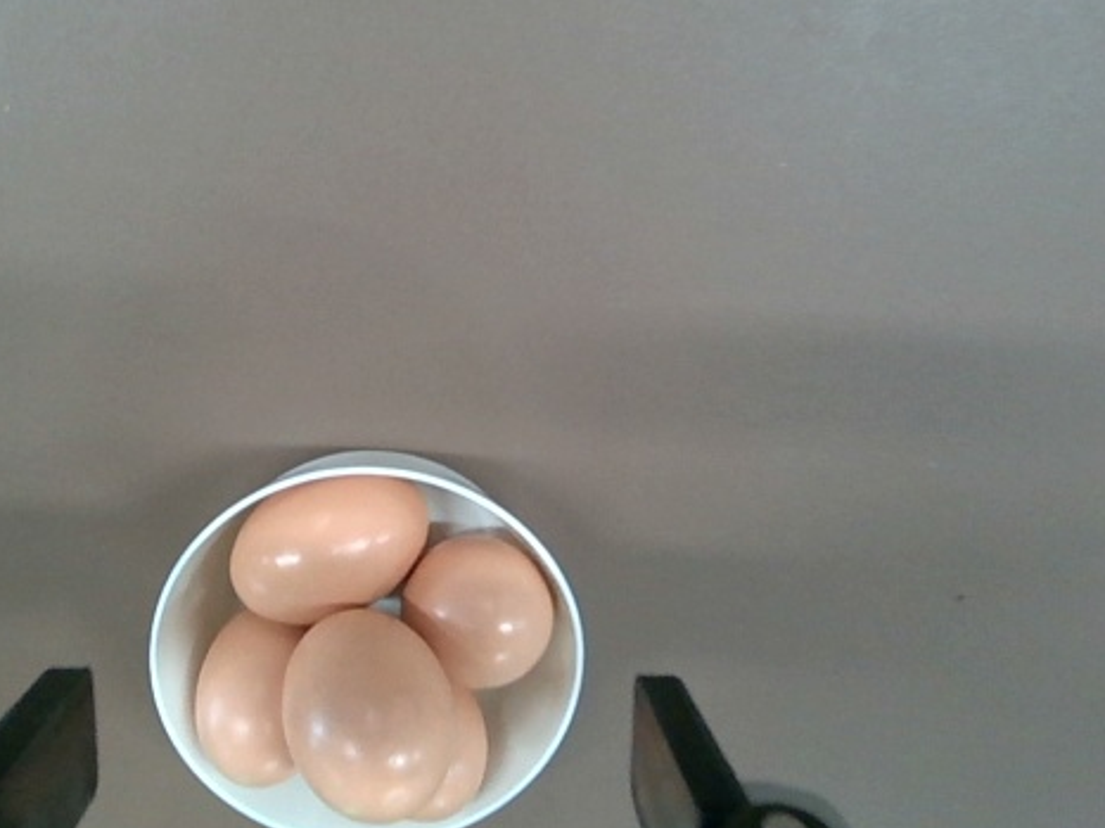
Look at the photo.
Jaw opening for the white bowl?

11.5 centimeters

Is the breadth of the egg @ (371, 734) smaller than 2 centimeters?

no

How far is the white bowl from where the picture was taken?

26.6 centimeters

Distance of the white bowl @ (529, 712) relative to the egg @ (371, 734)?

6.4 centimeters

